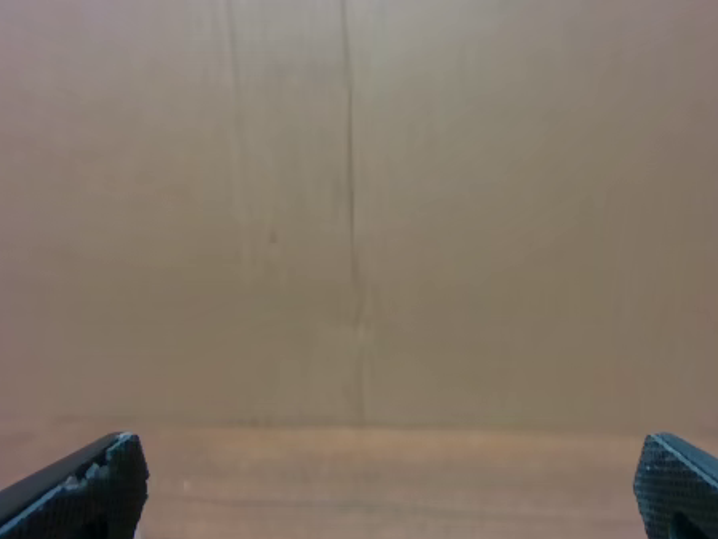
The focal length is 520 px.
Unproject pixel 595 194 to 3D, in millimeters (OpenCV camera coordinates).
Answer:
(263, -83, 563)

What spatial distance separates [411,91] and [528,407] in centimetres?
39.8

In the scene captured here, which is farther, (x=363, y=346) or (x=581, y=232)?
(x=363, y=346)

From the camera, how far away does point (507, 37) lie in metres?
0.547

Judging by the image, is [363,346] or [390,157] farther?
[363,346]

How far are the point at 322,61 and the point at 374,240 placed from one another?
0.691 ft

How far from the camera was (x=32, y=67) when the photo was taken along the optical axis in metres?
0.642

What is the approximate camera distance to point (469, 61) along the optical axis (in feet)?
1.831

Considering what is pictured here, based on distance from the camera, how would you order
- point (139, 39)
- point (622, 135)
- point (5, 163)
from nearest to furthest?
point (622, 135), point (139, 39), point (5, 163)

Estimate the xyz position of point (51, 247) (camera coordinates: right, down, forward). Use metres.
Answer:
(-0.397, -0.029, 0.689)

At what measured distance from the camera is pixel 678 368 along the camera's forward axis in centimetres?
58.4

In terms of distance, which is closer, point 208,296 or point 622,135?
point 622,135

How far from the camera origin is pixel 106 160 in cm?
65.2

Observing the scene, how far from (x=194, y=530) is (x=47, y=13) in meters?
0.601

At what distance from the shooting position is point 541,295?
59.5cm

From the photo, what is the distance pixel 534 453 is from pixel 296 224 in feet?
1.279

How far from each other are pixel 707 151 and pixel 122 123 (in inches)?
26.28

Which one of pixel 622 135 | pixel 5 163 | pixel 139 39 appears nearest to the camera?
pixel 622 135

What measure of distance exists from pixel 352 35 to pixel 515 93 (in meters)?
0.190

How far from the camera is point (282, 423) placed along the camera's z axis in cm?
68.5

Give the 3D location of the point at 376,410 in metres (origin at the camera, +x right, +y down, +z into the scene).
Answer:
(0.023, 0.179, 0.659)

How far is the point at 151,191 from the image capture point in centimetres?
65.0

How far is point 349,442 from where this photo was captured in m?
0.645
